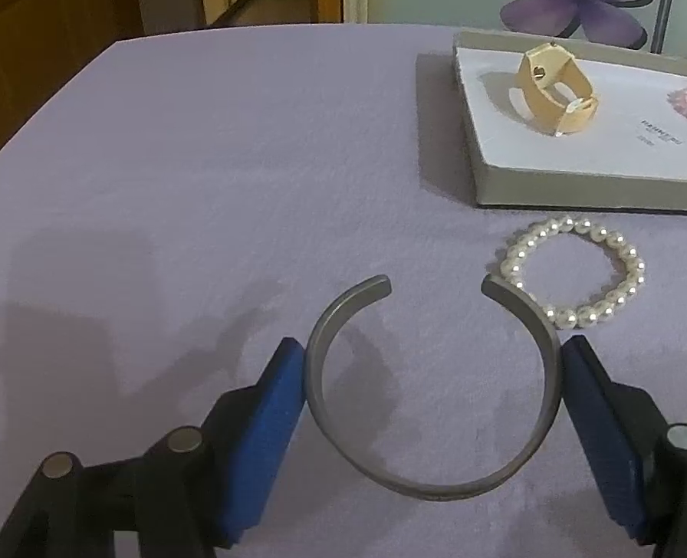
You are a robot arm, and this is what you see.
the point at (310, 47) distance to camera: 39 cm
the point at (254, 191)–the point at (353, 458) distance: 18 cm
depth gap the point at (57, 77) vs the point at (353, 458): 104 cm
